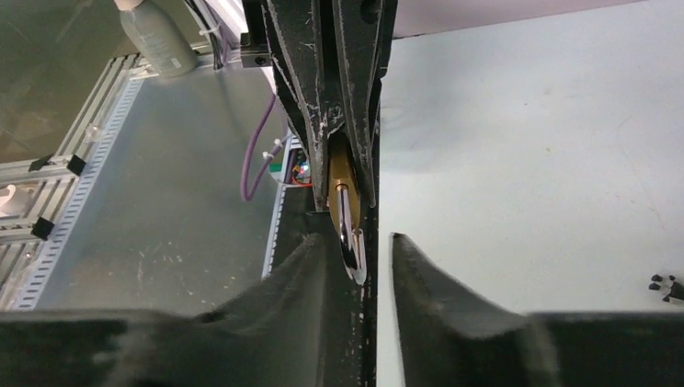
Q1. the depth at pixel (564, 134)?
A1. 19.5 in

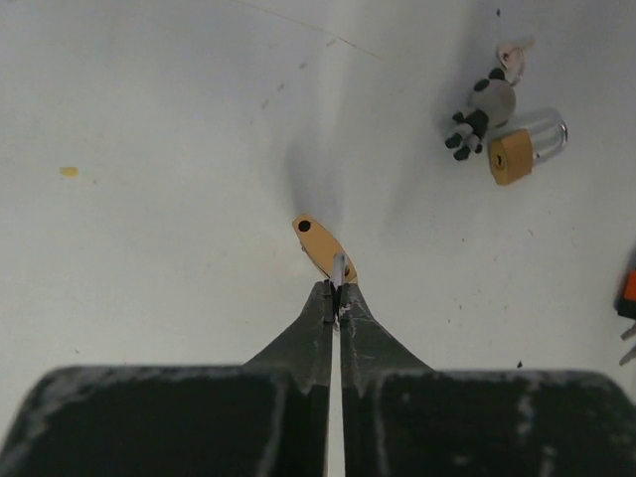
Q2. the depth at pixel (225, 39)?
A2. 7.4 in

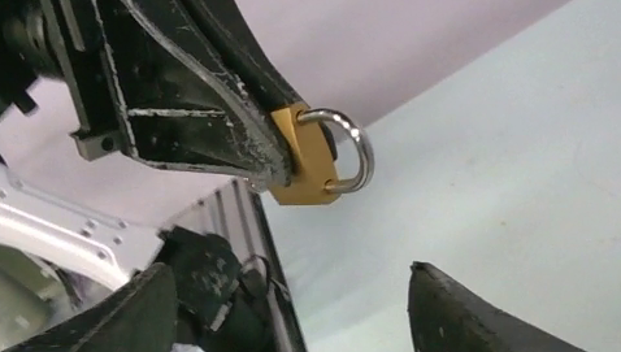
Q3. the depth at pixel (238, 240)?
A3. 27.8 in

